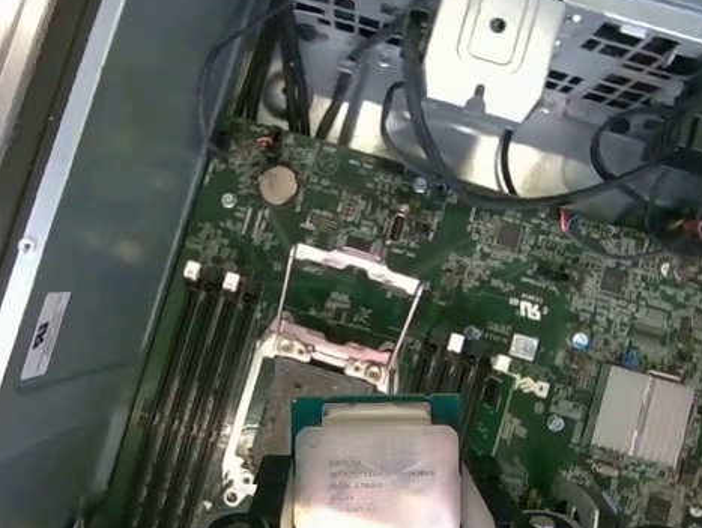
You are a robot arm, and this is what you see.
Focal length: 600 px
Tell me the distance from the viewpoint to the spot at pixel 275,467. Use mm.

148mm

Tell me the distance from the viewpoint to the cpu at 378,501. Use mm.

154mm

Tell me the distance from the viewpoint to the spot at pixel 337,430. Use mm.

156mm

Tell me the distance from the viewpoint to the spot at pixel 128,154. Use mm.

214mm

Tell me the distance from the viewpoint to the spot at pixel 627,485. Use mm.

305mm

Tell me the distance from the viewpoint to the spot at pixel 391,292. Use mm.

310mm

